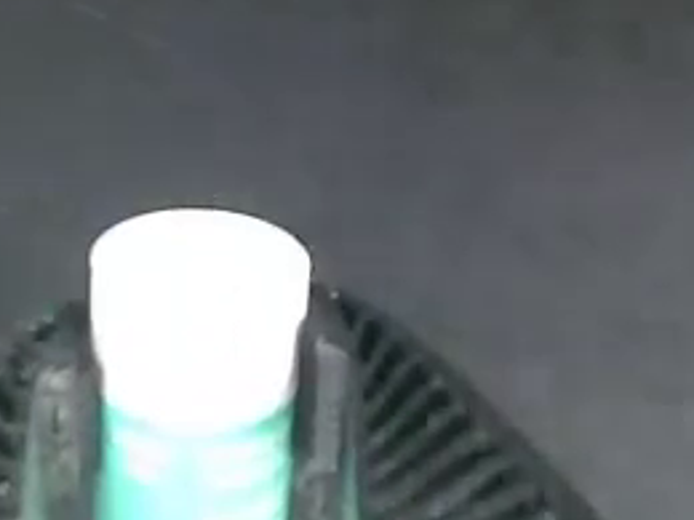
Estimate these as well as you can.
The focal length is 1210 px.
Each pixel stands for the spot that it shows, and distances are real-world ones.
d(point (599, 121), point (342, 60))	4 cm
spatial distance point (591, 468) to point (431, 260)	5 cm
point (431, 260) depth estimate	18 cm
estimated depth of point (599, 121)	18 cm
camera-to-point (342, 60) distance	17 cm
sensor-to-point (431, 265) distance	19 cm
